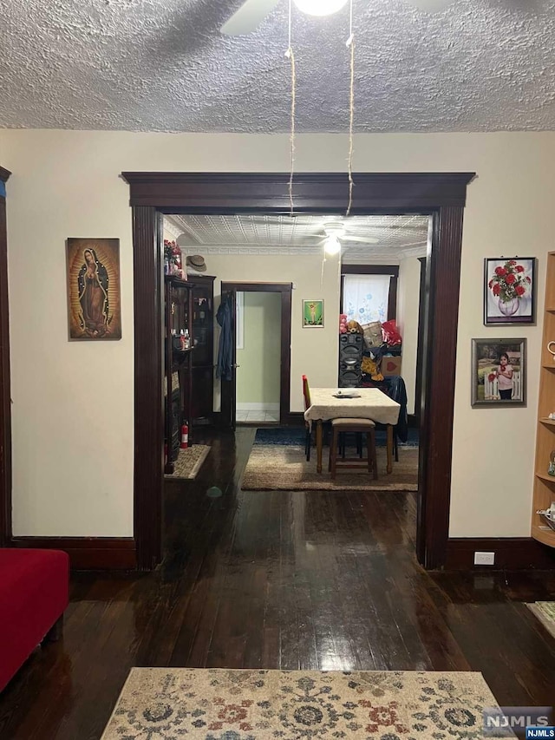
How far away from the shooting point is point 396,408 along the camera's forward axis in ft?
16.1

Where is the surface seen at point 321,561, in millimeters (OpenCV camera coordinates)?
(278, 1218, 3236)

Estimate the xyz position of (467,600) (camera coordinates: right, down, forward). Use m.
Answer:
(1.04, 1.26, 2.78)

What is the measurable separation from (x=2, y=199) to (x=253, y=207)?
1.42 m

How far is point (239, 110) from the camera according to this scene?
103 inches

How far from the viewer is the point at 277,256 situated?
7.16 metres

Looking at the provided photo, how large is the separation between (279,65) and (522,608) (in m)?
2.92

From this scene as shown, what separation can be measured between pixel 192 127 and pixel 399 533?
300 cm

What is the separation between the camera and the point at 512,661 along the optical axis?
2.29 metres

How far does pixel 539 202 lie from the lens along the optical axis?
9.57 feet

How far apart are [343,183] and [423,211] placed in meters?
0.49

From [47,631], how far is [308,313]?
556 centimetres

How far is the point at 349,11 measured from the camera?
1756 mm

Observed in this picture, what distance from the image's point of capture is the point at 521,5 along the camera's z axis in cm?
170

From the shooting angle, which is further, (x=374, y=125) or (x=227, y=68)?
(x=374, y=125)

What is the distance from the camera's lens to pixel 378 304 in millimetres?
7480

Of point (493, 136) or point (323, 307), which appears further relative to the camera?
point (323, 307)

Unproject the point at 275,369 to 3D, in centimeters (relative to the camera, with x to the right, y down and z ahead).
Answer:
(-4, -1, 858)

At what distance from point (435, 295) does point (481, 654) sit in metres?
1.86

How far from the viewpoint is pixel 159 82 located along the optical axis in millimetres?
2311

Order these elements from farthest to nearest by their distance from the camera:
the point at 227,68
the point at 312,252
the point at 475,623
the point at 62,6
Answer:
the point at 312,252 → the point at 475,623 → the point at 227,68 → the point at 62,6

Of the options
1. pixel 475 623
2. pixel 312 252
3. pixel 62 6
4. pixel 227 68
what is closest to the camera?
pixel 62 6

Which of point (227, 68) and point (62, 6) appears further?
point (227, 68)
